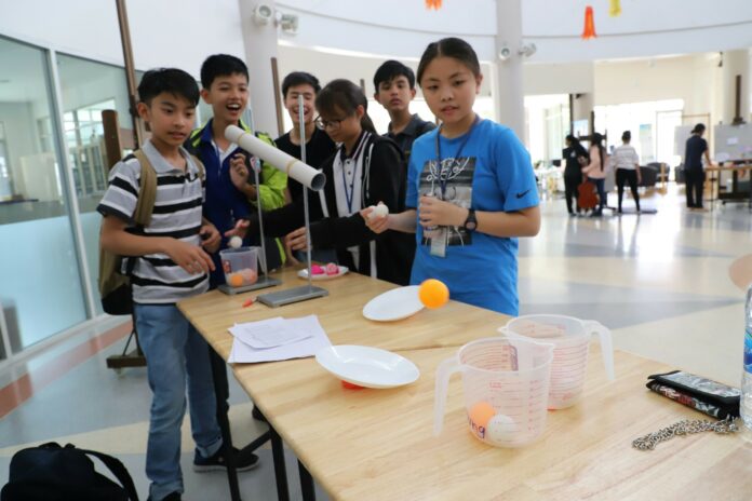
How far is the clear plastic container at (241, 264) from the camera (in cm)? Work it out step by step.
Opposite edges: (239, 247), (239, 287)
True size ≈ 13.4 cm
Size in pixels = 287 - 247 = 40 px
Focal length ≈ 510 px
Depth = focal length × true size / size in pixels = 510 × 13.4 / 40 = 170.8 cm
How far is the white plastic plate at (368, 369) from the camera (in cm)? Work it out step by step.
Opposite edges: (316, 359), (420, 374)
True size ≈ 19.7 cm
Size in pixels = √((420 - 316)² + (374 - 359)²) = 105 px
Depth = focal length × true size / size in pixels = 510 × 19.7 / 105 = 95.7 cm
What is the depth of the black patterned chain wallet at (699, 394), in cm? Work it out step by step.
Opposite edges: (647, 377), (739, 408)
True size ≈ 14.6 cm
Size in pixels = √((739 - 647)² + (408 - 377)²) = 97 px
Depth = focal length × true size / size in pixels = 510 × 14.6 / 97 = 76.8 cm
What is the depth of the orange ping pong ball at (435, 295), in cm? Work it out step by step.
Opposite edges: (418, 293), (449, 293)
True size ≈ 7.8 cm
Size in pixels = 449 - 418 = 31 px
Depth = focal length × true size / size in pixels = 510 × 7.8 / 31 = 128.3 cm
